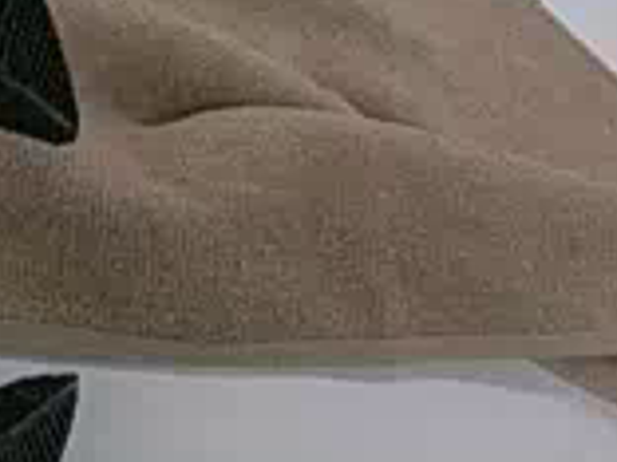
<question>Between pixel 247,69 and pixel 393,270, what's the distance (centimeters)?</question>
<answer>8.9 centimeters</answer>
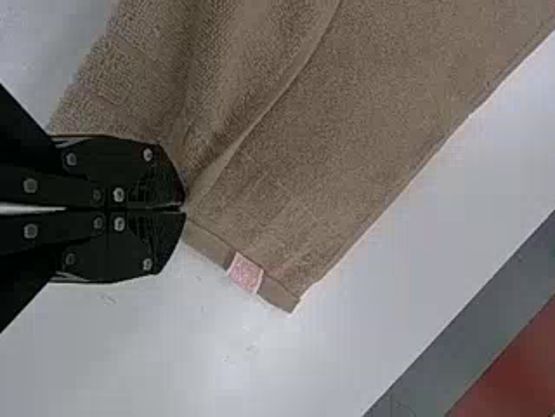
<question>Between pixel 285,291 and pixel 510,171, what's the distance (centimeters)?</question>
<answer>22.9 centimeters</answer>
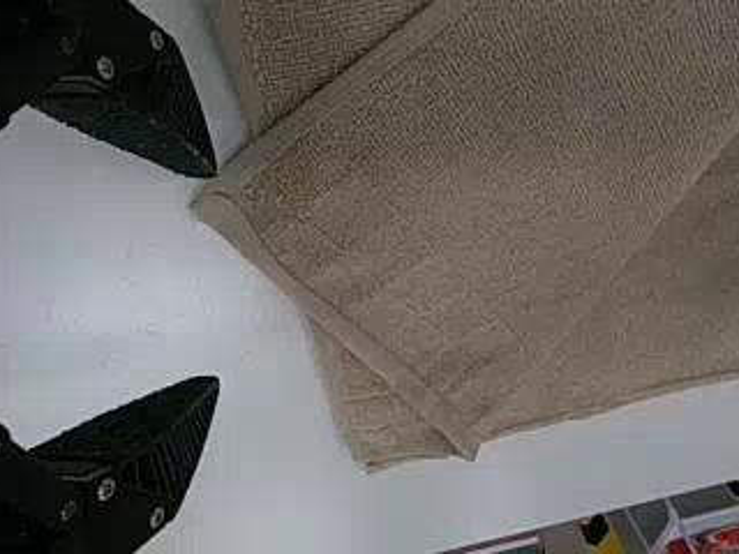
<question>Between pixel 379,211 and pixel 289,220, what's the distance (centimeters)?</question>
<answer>3.9 centimeters</answer>
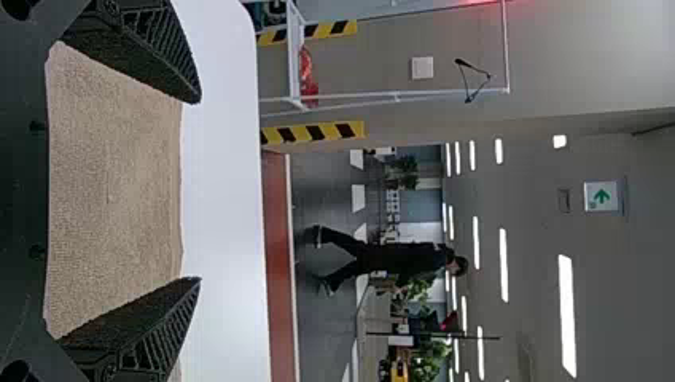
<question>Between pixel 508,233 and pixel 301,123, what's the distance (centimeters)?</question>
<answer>488.6 centimeters</answer>
